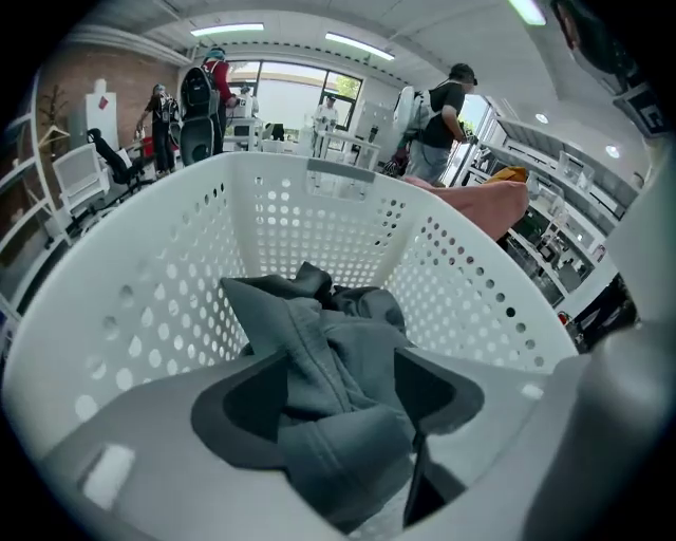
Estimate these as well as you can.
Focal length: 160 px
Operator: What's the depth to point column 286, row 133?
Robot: 335.5cm
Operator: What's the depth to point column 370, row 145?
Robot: 179.3cm
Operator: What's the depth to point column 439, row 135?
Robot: 85.2cm
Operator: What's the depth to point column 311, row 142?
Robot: 324.5cm
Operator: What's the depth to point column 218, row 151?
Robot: 98.4cm
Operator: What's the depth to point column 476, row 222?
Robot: 70.1cm
